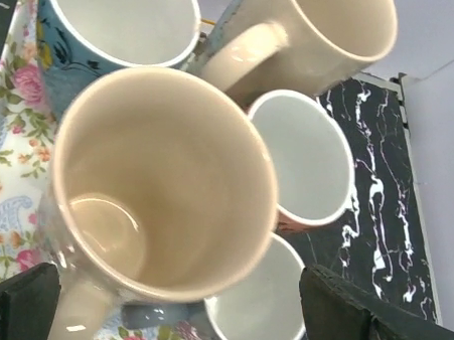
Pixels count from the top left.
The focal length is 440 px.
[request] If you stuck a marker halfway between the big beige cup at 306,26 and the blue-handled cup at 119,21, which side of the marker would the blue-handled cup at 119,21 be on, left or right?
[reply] left
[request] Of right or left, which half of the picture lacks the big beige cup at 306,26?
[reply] left
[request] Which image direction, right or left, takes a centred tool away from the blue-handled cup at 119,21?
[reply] right
